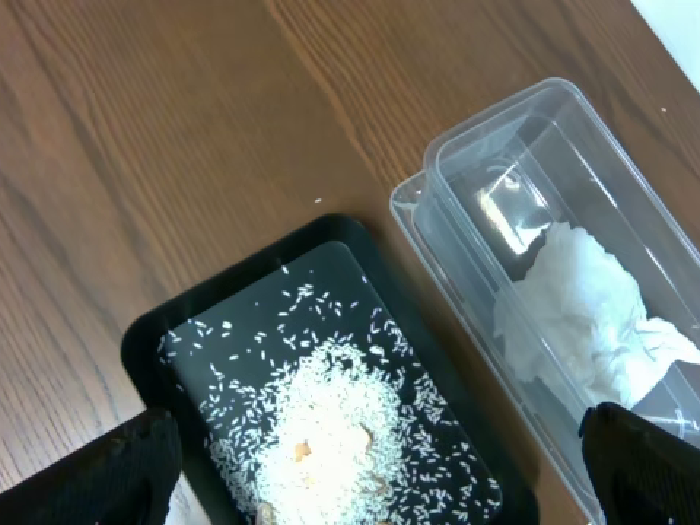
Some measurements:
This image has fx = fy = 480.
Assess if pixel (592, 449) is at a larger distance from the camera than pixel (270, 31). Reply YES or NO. NO
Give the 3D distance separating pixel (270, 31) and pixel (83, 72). Somewhere around 16.1 centimetres.
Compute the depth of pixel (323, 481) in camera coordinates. I'd say 34.9 centimetres.
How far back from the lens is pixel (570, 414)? Approximately 34.4 centimetres.
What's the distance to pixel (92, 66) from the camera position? That's 40.9 centimetres.
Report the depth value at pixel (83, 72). 40.6 centimetres or so.
